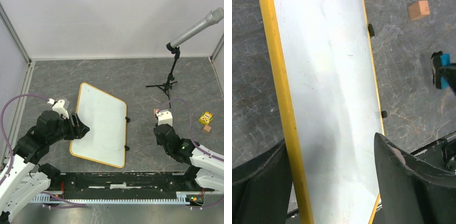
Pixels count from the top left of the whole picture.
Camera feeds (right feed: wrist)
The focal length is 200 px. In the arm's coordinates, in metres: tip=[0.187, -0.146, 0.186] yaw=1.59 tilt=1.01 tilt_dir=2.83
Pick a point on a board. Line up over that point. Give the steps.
Board: at (323, 70)
Where the gripper would land: (332, 137)
Gap right in the picture ≈ -0.007 m
Gap up in the picture ≈ 0.051 m
Picture right, in the arm's axes = (cos(yaw), sin(yaw)) = (cos(1.59), sin(1.59)) = (-0.019, 1.000)
Picture up, in the arm's axes = (-sin(yaw), cos(yaw)) = (-1.000, -0.019)
Move = gap right × picture right + gap up × picture up = -0.007 × (-0.019, 1.000) + 0.051 × (-1.000, -0.019) = (-0.051, -0.008) m
Goal = tip + move = (0.187, -0.146) + (-0.051, -0.008) = (0.136, -0.154) m
Distance to move = √((-0.051)² + (-0.008)²) = 0.052 m
Lined up before the move (within 0.02 m)? 0.052 ≥ 0.02, so no
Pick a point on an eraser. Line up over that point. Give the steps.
Eraser: at (444, 60)
Where the gripper would land: (332, 137)
Gap right in the picture ≈ 0.307 m
Gap up in the picture ≈ 0.133 m
Picture right, in the arm's axes = (cos(yaw), sin(yaw)) = (cos(1.59), sin(1.59)) = (-0.019, 1.000)
Picture up, in the arm's axes = (-sin(yaw), cos(yaw)) = (-1.000, -0.019)
Move = gap right × picture right + gap up × picture up = 0.307 × (-0.019, 1.000) + 0.133 × (-1.000, -0.019) = (-0.139, 0.304) m
Goal = tip + move = (0.187, -0.146) + (-0.139, 0.304) = (0.048, 0.158) m
Distance to move = √((-0.139)² + 0.304²) = 0.334 m
Lined up before the move (within 0.02 m)? 0.334 ≥ 0.02, so no
